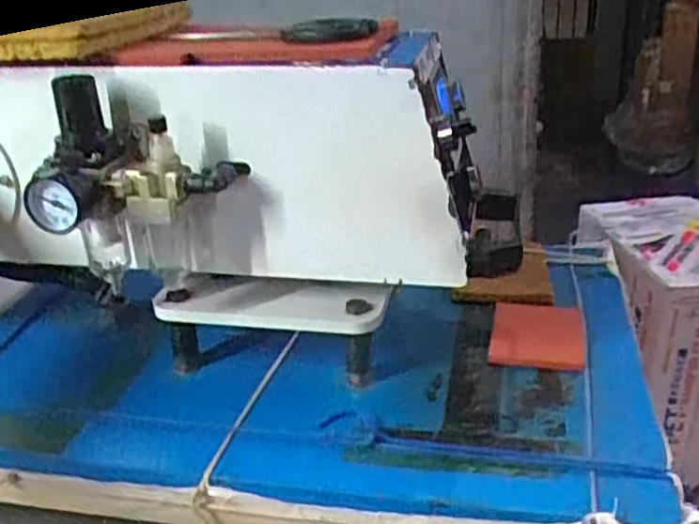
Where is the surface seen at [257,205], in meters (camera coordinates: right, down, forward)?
(-0.069, -0.043, 0.546)

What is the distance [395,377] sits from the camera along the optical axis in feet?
2.032

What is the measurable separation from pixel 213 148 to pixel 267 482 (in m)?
0.245

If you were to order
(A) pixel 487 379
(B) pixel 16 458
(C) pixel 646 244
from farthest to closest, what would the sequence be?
(C) pixel 646 244 > (A) pixel 487 379 > (B) pixel 16 458

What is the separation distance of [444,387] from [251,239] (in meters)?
0.200

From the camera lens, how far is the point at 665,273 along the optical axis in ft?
5.283

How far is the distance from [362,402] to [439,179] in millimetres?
193

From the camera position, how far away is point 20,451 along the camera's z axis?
554 mm

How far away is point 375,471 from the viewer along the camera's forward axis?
518 mm

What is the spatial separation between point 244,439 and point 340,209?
186 millimetres

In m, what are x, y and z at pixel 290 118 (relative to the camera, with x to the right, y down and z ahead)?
(-0.043, -0.105, 0.533)

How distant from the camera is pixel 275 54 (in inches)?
20.90

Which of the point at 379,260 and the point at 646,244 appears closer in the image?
the point at 379,260

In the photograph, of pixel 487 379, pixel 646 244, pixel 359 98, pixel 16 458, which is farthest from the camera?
pixel 646 244

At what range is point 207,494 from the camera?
522 mm

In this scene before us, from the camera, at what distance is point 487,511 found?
48.2 cm

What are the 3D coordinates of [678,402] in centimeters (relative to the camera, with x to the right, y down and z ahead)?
(78.0, 33.3, 172.7)

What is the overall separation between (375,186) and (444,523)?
0.237 meters

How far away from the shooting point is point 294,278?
584 mm

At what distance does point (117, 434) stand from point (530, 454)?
30.9 cm

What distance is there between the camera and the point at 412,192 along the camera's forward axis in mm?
521

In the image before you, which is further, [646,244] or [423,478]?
[646,244]

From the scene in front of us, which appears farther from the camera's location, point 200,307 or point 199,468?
point 200,307
